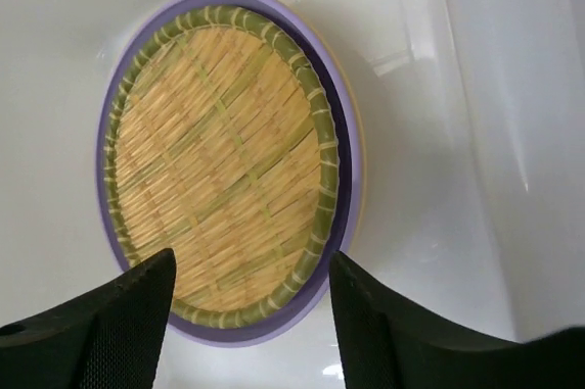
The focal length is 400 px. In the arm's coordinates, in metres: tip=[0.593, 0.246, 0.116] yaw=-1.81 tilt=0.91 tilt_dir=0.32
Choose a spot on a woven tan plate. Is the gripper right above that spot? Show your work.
Woven tan plate: at (222, 160)
Going straight down, the gripper lands at: (312, 237)
Error right in the image ~ -0.065 m
Error up in the image ~ 0.034 m
Image right, in the arm's axes = (cos(yaw), sin(yaw)) = (cos(-1.81), sin(-1.81)) = (-0.237, -0.972)
Image up, in the arm's axes = (-sin(yaw), cos(yaw)) = (0.972, -0.237)
Move = error right * image right + error up * image up = -0.065 * (-0.237, -0.972) + 0.034 * (0.972, -0.237) = (0.048, 0.055) m
Goal = tip + move = (0.593, 0.246) + (0.048, 0.055) = (0.641, 0.301) m
Length of the move = sqrt(0.048**2 + 0.055**2) = 0.073 m
Lined up (within 0.02 m)? 0.073 >= 0.02, so no
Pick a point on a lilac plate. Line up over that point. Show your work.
Lilac plate: at (238, 331)
Going straight down, the gripper lands at: (312, 237)
Error right in the image ~ -0.044 m
Error up in the image ~ -0.058 m
Image right, in the arm's axes = (cos(yaw), sin(yaw)) = (cos(-1.81), sin(-1.81)) = (-0.237, -0.972)
Image up, in the arm's axes = (-sin(yaw), cos(yaw)) = (0.972, -0.237)
Move = error right * image right + error up * image up = -0.044 * (-0.237, -0.972) + (-0.058) * (0.972, -0.237) = (-0.046, 0.057) m
Goal = tip + move = (0.593, 0.246) + (-0.046, 0.057) = (0.547, 0.303) m
Length of the move = sqrt((-0.046)**2 + 0.057**2) = 0.073 m
Lined up before the move (within 0.02 m)? 0.073 >= 0.02, so no
